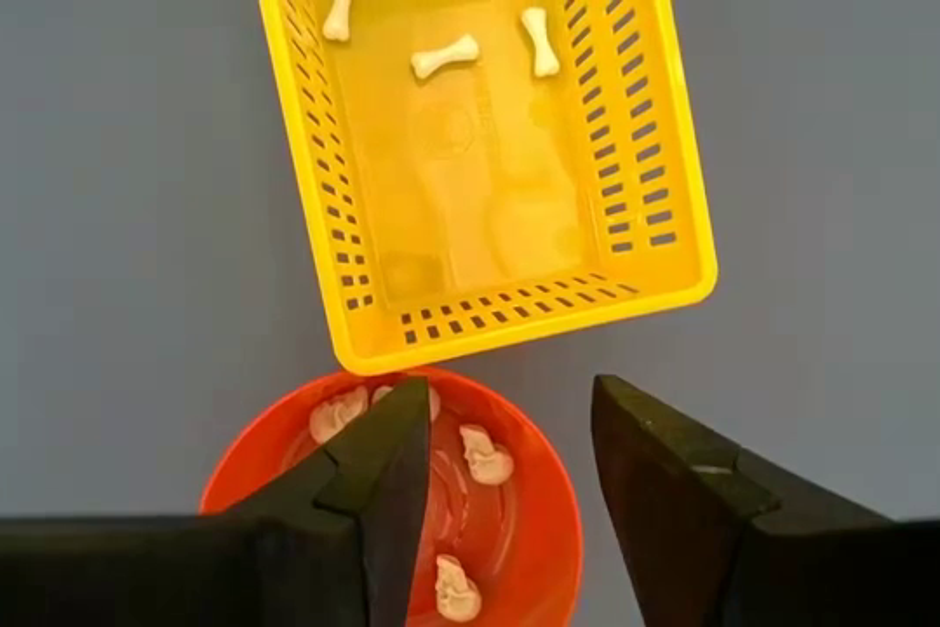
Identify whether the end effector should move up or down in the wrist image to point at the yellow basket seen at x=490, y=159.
Up
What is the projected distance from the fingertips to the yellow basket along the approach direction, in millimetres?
123 millimeters
